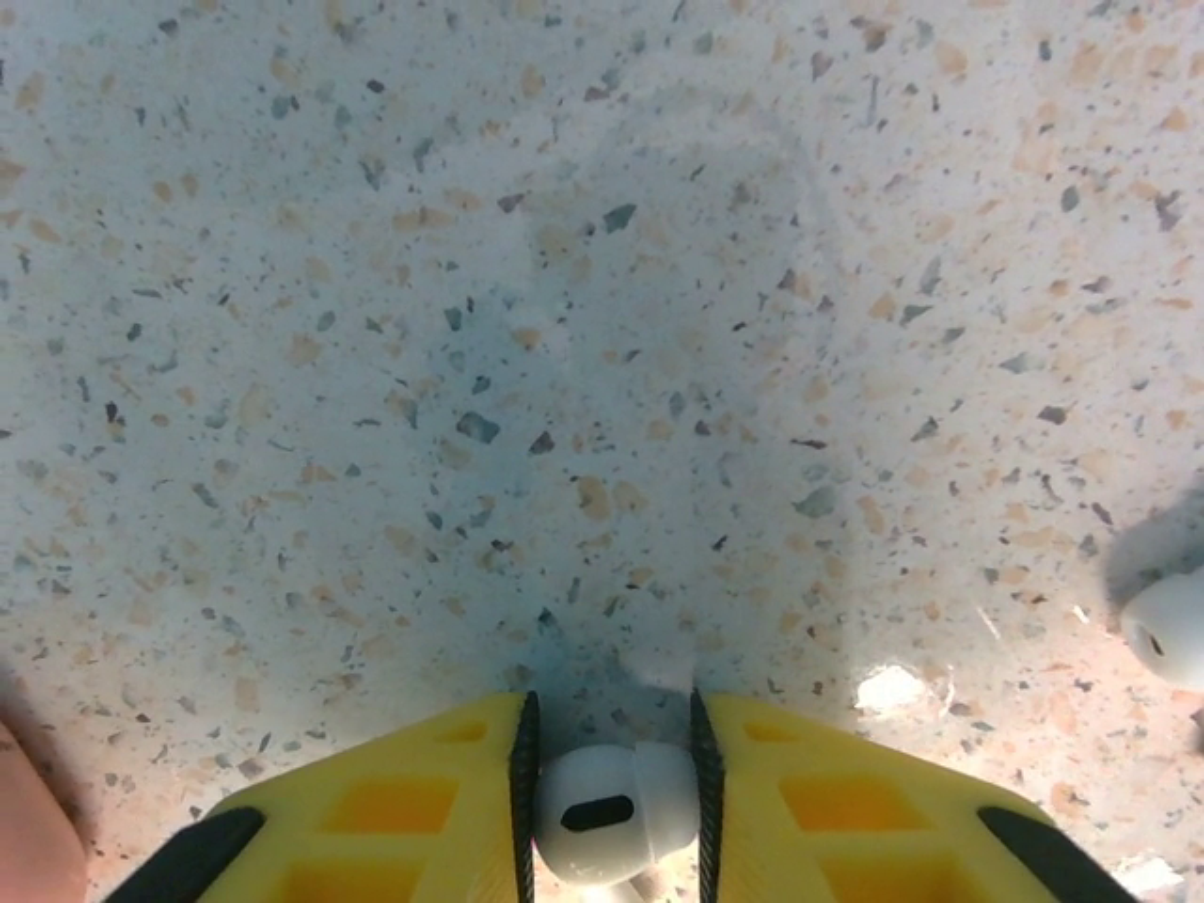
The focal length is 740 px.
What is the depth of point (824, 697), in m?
0.092
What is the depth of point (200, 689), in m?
0.097
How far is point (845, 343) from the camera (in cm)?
8.1
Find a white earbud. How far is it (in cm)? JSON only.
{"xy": [1163, 619], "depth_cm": 7.9}
